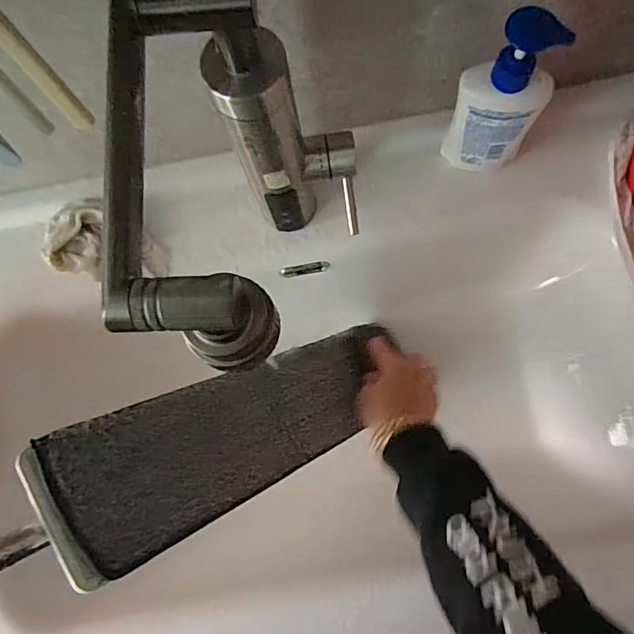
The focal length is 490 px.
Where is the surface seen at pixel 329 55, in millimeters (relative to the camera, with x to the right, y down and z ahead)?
(12, -228, 435)

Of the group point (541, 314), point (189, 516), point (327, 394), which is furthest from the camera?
point (541, 314)

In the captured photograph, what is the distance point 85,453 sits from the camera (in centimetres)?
32.5

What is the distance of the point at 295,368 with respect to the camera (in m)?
0.471

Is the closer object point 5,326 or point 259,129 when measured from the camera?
point 259,129

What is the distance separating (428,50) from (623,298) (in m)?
0.305

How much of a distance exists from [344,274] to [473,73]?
0.231 meters

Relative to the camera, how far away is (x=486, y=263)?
0.544 metres

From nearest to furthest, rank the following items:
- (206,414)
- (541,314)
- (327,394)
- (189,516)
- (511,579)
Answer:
1. (511,579)
2. (189,516)
3. (206,414)
4. (327,394)
5. (541,314)

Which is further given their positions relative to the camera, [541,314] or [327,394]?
[541,314]

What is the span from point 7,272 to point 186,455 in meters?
0.321

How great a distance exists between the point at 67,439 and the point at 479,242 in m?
0.438

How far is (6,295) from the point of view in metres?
0.520

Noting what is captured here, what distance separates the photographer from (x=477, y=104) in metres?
0.415

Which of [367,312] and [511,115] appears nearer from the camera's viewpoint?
[511,115]

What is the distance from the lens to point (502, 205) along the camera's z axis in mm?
521

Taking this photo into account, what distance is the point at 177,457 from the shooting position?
1.158 feet

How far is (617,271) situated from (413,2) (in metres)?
0.315

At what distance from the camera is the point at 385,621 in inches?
16.13

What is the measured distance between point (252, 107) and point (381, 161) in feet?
0.653

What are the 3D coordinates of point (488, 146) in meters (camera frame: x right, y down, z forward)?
(0.163, -0.161, 0.462)

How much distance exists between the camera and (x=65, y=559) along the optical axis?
29.0 centimetres

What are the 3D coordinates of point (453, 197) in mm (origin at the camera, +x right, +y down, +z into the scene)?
(149, -129, 527)
